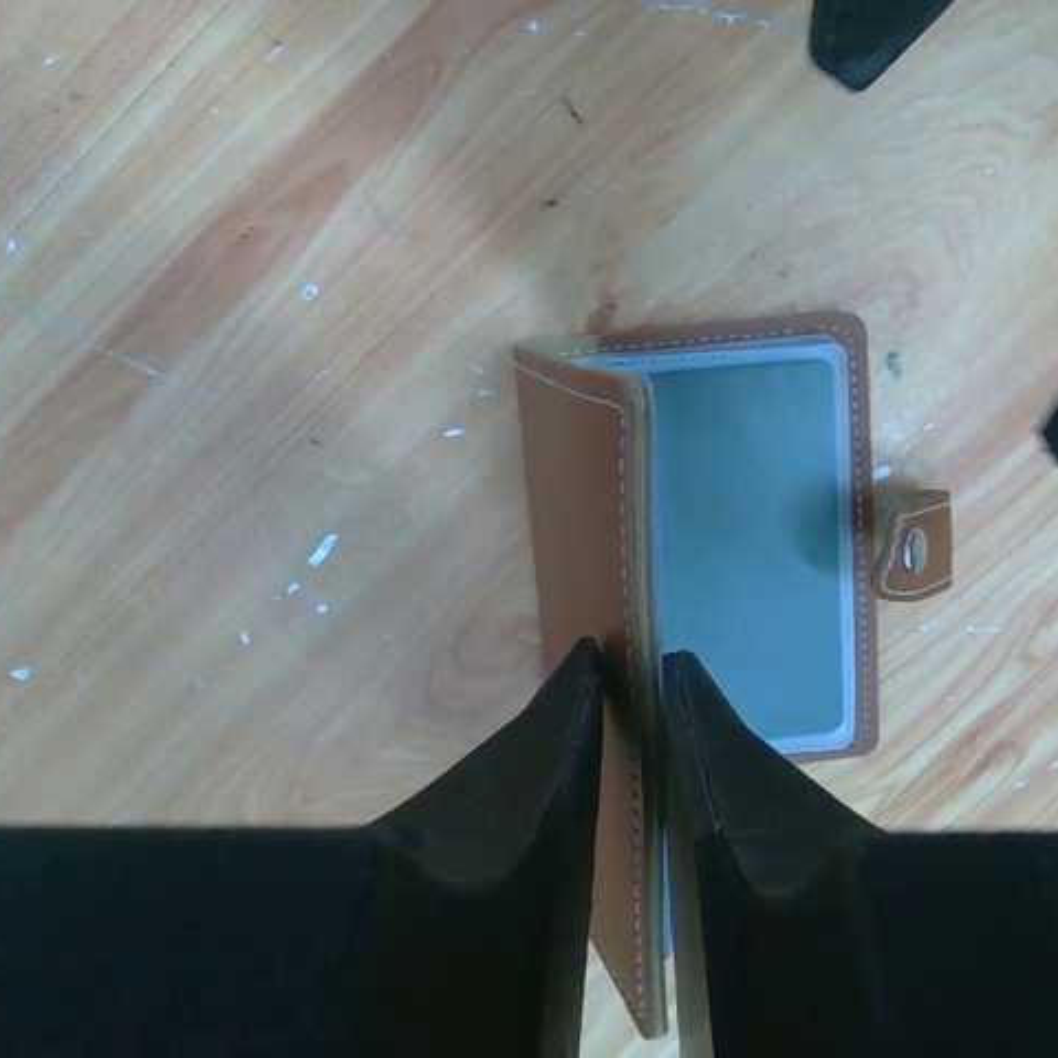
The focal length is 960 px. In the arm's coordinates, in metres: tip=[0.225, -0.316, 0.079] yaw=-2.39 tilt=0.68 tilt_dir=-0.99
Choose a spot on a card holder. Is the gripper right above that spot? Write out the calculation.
Card holder: pixel (724, 549)
Spot straight below the gripper: (598, 560)
Gap right in the picture: about 0.027 m
Gap up in the picture: about 0.003 m
Picture right, in the arm's axes = (cos(yaw), sin(yaw)) = (cos(-2.39), sin(-2.39)) = (-0.731, -0.683)
Picture up, in the arm's axes = (-sin(yaw), cos(yaw)) = (0.683, -0.731)
Move = gap right * picture right + gap up * picture up = 0.027 * (-0.731, -0.683) + 0.003 * (0.683, -0.731) = (-0.018, -0.021) m
New position = tip + move = (0.225, -0.316) + (-0.018, -0.021) = (0.207, -0.337) m
Distance to move = sqrt((-0.018)^2 + (-0.021)^2) = 0.028 m
Lined up (within 0.02 m)? 0.028 >= 0.02, so no
